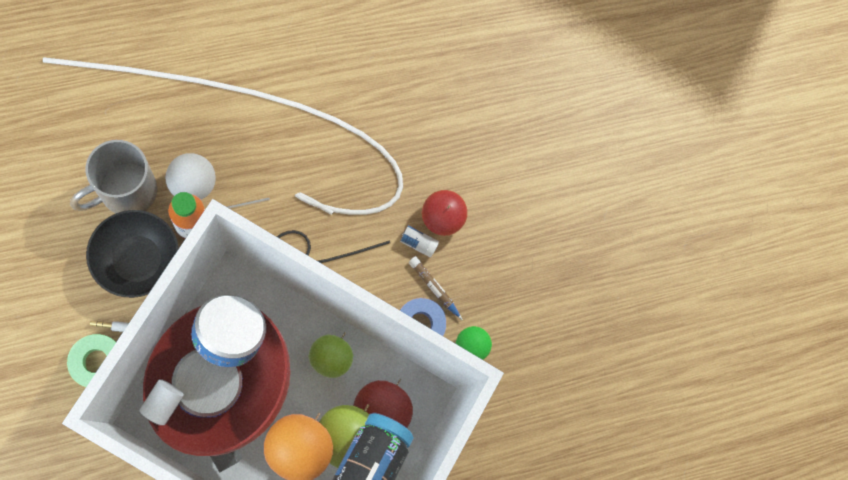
Checking: how far is the bottle at x=185, y=212 from my camera right now? Roughly is fine. Answer: Approximately 4 ft.
Could you work out the distance between the jar at x=376, y=451 and the marker at x=434, y=286? Roughly is fine. Answer: Approximately 1 ft.
what's the real distance the bottle at x=185, y=212 to the point at x=84, y=47
Roughly is fine. Answer: Approximately 1 ft.
So how far away from us is the ball at x=475, y=341 in this picture? Roughly is fine. Answer: Approximately 4 ft.
Compute the depth of the marker at x=434, y=286 in camera coordinates. Roughly is fine. Answer: Approximately 4 ft.
I'd like the distance from the camera to the point at x=318, y=235. Roughly is fine. Answer: Approximately 4 ft.
Give me the direct distance from the point at x=318, y=235 to the ball at x=475, y=341. Roughly is fine. Answer: Approximately 1 ft.
